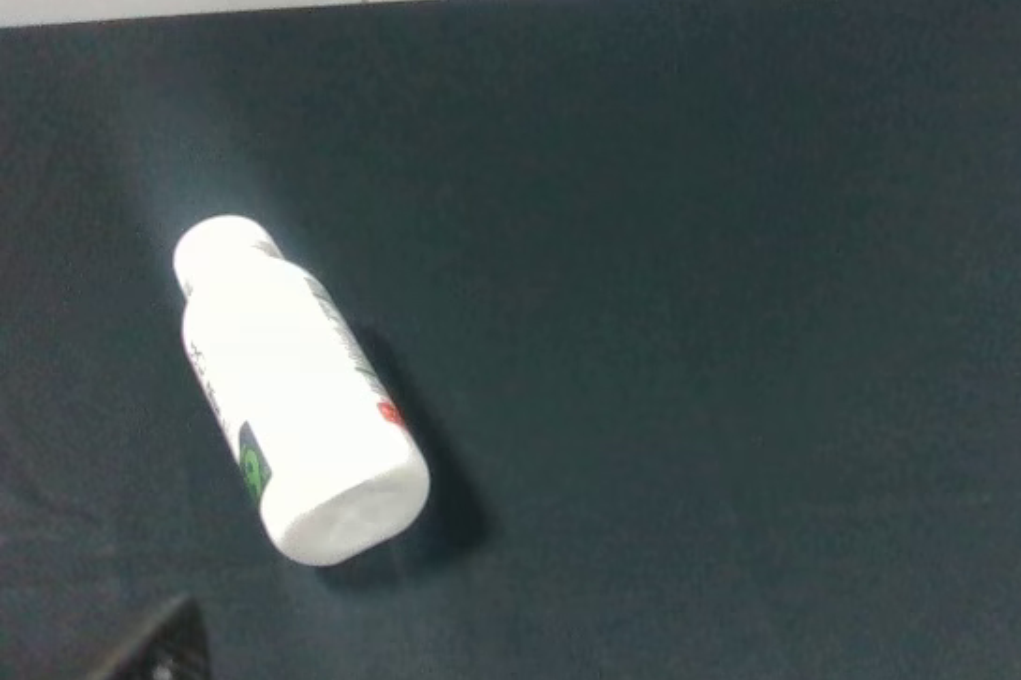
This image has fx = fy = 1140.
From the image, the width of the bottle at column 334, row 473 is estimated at 5 cm.
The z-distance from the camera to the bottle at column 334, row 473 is 37 cm.
